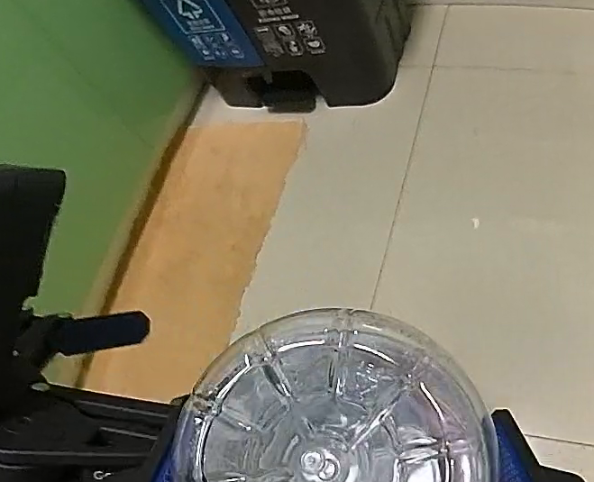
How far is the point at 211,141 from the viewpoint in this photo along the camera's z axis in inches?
41.11

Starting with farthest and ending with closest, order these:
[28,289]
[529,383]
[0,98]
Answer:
[0,98], [529,383], [28,289]

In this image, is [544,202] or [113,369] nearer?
[544,202]

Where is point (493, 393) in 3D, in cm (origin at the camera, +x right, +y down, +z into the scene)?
(24.1, 18.6, 63.4)

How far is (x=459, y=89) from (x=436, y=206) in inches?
9.24

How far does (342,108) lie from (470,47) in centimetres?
25.8

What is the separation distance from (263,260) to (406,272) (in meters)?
0.229

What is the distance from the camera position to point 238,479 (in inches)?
3.92

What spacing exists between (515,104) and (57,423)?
32.95 inches

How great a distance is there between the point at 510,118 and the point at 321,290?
1.320 ft

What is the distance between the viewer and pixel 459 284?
0.721 m

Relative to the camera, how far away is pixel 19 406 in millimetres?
155

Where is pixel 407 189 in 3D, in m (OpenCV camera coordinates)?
(0.166, -0.079, 0.824)

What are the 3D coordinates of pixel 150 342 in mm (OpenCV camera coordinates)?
(-242, 163, 875)

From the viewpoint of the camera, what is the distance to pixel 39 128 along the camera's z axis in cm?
76.4

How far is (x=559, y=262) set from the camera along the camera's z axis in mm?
677

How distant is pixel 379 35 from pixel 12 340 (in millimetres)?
823

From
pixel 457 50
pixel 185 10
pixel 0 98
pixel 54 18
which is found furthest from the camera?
pixel 457 50

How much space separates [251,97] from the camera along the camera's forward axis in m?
1.024

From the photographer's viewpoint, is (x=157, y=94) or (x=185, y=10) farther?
(x=157, y=94)

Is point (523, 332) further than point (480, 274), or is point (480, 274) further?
point (480, 274)

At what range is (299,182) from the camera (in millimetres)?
910

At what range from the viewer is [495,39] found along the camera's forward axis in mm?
909
